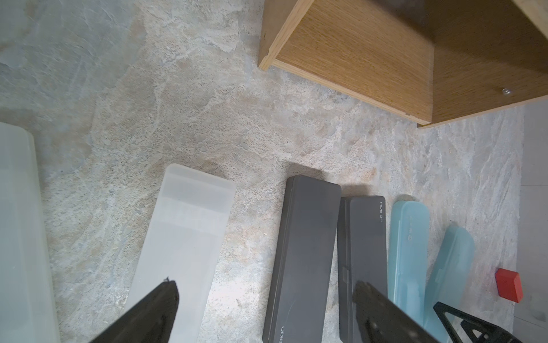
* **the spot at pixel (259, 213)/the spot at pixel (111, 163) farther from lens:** spot at pixel (259, 213)
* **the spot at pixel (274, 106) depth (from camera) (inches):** 9.3
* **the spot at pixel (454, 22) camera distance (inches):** 11.7
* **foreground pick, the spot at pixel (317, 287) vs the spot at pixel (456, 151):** spot at pixel (317, 287)
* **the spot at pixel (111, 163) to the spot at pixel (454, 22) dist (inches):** 19.5
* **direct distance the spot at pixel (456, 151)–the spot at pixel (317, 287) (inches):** 15.7
